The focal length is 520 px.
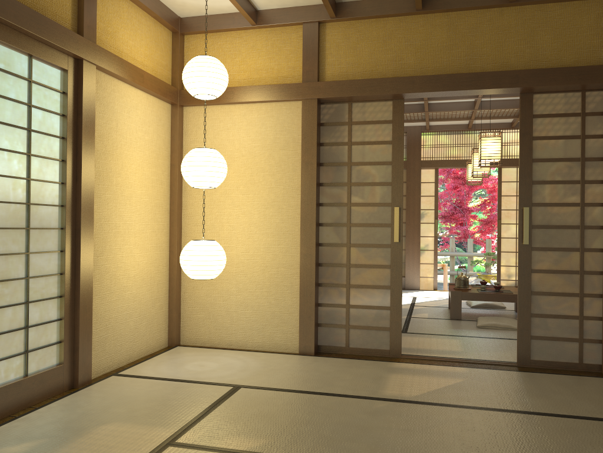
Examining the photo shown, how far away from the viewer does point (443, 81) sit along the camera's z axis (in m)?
4.26

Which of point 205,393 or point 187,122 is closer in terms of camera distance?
point 205,393

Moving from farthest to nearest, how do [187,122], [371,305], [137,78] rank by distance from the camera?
[187,122] > [371,305] > [137,78]

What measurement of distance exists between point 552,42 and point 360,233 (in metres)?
2.16

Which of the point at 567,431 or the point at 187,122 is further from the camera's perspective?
the point at 187,122

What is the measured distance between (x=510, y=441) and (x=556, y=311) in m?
1.84

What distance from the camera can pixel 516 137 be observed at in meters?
9.19

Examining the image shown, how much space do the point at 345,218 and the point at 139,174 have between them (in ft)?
5.92

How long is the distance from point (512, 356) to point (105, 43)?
4176 millimetres

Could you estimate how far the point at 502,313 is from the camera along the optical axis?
6.92 metres

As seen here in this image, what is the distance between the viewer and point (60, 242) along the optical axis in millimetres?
3458

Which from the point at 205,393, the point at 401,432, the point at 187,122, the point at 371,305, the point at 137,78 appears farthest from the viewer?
the point at 187,122

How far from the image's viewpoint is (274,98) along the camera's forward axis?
461cm

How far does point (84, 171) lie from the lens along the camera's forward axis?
11.7 feet

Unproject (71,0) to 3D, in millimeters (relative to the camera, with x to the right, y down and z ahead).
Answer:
(-1542, -1510, 3501)

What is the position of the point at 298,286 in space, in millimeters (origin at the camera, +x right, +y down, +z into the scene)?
(-23, 534, 4617)

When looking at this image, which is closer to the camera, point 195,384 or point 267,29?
point 195,384

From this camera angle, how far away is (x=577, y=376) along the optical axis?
3960 mm

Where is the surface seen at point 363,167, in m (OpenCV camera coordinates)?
(0.55, -0.52, 4.61)

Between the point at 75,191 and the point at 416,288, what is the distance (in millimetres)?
7101

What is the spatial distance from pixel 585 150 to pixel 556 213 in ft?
1.80

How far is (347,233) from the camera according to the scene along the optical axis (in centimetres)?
463

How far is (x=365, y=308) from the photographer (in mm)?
4593
